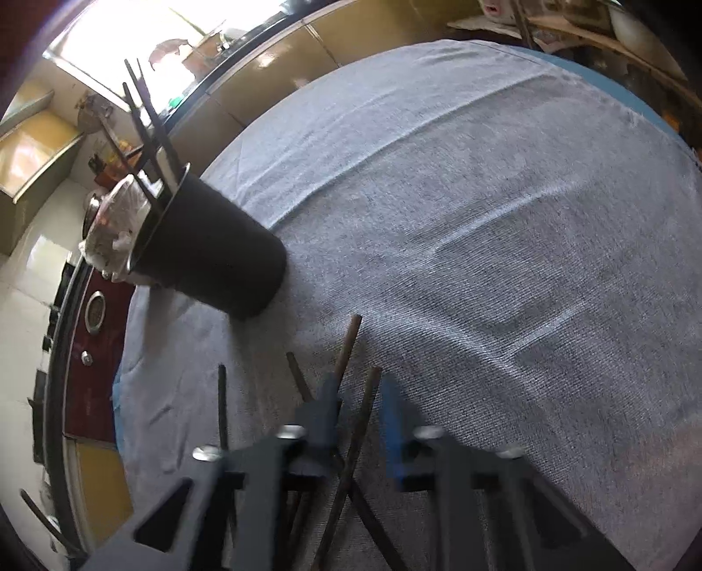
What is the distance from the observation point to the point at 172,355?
257mm

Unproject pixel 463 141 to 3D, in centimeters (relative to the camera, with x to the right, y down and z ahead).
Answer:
(7.8, -12.2, 15.6)

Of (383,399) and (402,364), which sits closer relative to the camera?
(383,399)

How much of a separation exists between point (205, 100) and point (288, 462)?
3.556 feet

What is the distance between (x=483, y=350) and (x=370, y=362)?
58 millimetres

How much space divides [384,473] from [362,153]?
230 mm

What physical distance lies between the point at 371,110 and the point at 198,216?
213 mm

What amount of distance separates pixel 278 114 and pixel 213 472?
498 millimetres

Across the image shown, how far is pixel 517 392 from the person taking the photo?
0.322 ft

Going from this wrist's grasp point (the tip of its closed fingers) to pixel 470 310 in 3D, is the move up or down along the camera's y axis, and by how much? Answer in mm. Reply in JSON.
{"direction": "up", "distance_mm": 36}

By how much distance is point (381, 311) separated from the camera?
5.72 inches

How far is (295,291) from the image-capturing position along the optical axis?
0.602 feet

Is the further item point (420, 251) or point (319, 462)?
point (420, 251)

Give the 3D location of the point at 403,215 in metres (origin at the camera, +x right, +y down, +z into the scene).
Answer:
(0.030, -0.059, 0.160)

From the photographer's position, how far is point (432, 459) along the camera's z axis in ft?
0.24

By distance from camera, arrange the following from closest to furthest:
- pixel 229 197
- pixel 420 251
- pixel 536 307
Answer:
pixel 536 307 → pixel 420 251 → pixel 229 197

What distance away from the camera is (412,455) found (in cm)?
7.6

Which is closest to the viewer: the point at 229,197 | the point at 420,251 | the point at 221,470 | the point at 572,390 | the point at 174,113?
the point at 221,470

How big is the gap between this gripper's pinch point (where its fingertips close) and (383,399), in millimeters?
26

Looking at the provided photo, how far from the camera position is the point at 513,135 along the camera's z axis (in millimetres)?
137

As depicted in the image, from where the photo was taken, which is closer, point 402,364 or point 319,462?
point 319,462

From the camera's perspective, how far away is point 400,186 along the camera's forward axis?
6.66 inches

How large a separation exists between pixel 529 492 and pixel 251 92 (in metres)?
1.11

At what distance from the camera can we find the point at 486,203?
0.13 m

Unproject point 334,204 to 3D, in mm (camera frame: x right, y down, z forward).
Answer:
(-17, -80, 195)

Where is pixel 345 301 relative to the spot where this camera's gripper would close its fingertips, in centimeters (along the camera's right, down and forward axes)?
(-0.7, -4.1, 3.0)

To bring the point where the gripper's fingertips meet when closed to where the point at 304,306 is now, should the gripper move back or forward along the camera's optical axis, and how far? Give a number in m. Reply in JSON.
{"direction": "forward", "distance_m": 0.045}
